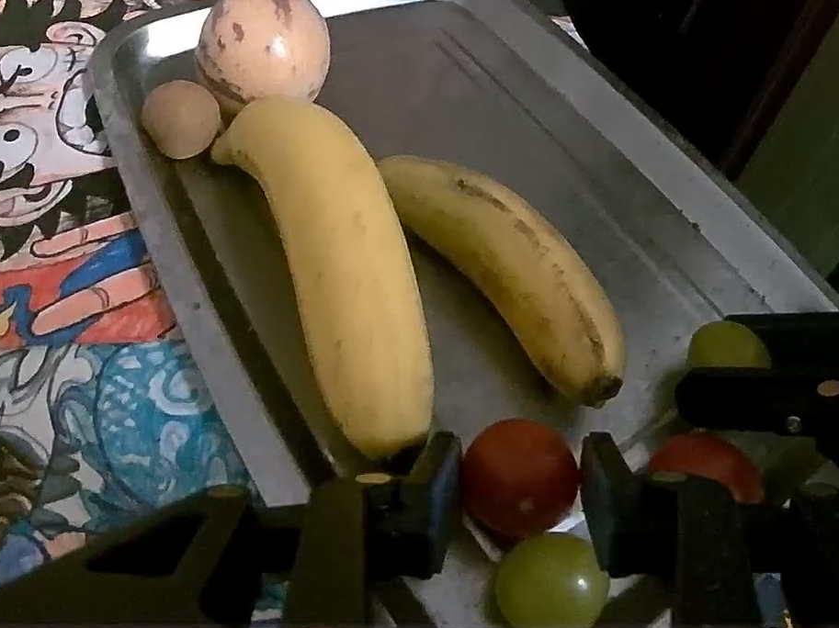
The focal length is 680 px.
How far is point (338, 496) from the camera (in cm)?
9.3
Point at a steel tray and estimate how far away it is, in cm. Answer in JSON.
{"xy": [636, 161], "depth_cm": 27.8}
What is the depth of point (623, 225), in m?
0.255
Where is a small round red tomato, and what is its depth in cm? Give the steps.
Pixel: (518, 477)
Endpoints: (490, 425), (543, 531)
Apparent span = √((543 - 490)² + (531 - 425)²) = 119 px
True span ≈ 2.7 cm
Depth = focal length · true span / apparent span = 680 · 2.7 / 119 = 15.4 cm
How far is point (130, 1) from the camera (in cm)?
27.2
